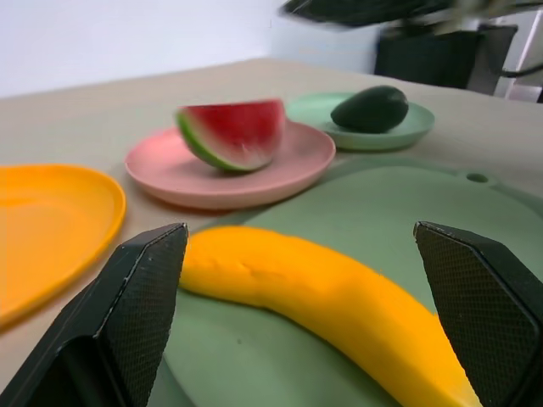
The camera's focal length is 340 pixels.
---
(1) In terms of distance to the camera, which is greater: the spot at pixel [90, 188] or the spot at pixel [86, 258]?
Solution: the spot at pixel [90, 188]
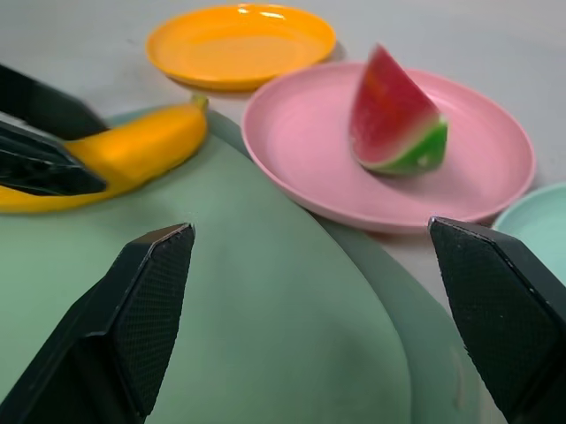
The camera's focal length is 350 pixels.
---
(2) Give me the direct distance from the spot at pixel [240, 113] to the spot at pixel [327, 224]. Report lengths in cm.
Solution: 14.6 cm
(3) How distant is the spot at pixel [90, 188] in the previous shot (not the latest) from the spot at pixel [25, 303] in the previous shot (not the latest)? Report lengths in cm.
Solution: 12.9 cm
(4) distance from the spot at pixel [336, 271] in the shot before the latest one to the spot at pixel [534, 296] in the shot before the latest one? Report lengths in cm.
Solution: 10.3 cm
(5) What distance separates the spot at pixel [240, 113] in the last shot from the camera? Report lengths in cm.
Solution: 30.5 cm
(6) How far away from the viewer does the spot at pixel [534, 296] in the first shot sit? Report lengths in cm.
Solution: 6.1 cm
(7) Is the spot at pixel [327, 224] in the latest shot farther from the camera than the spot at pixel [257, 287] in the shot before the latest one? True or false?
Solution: true
